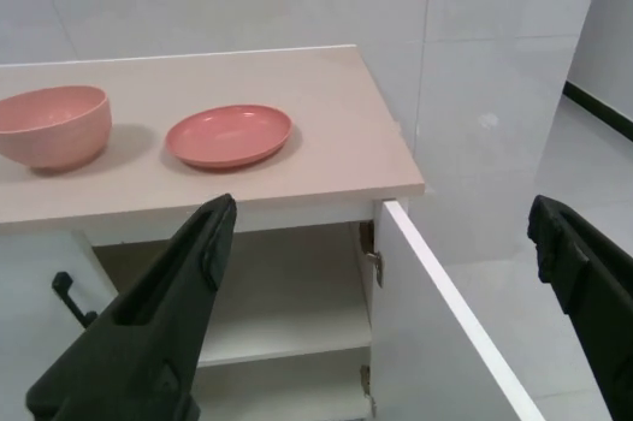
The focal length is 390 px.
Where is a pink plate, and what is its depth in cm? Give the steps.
Location: (230, 136)
Edge pixels: (168, 147), (290, 126)
Span in pixels = √((290 - 168)² + (147 - 126)²) = 124 px
True span ≈ 16.3 cm
Depth = focal length · true span / span in pixels = 390 · 16.3 / 124 = 51.3 cm
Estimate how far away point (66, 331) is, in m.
0.551
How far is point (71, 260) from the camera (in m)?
0.475
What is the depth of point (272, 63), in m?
0.830
